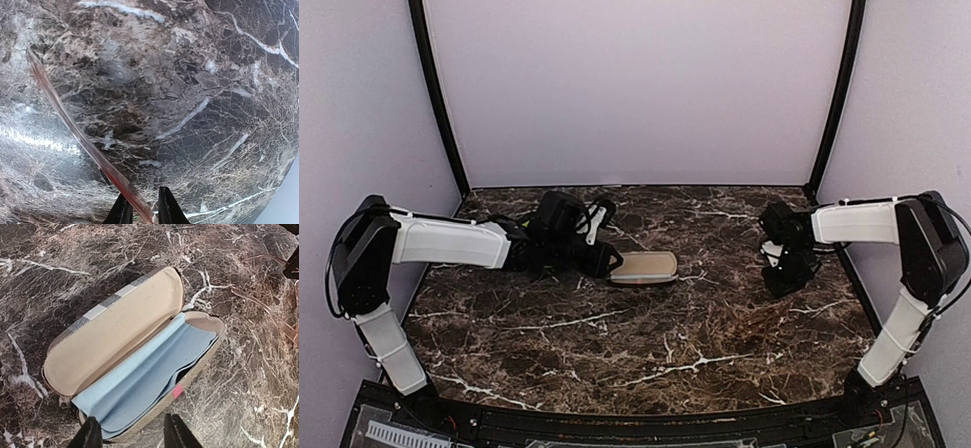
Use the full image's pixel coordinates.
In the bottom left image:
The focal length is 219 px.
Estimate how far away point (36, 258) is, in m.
0.230
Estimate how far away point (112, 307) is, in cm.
17.1
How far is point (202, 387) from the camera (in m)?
0.213
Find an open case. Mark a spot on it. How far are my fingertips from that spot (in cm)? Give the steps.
Where the fingertips would meet: at (133, 424), depth: about 9.2 cm
Open case: at (134, 353), depth: about 19.4 cm
Ahead = object depth - fingertip depth = 19.4 - 9.2 = 10.2 cm
Right of the fingertips: about 0.3 cm
Down from the fingertips: about -1.4 cm
Straight-line distance = sqrt(ahead^2 + right^2 + down^2) = sqrt(10.2^2 + 0.3^2 + (-1.4)^2) = 10.3 cm
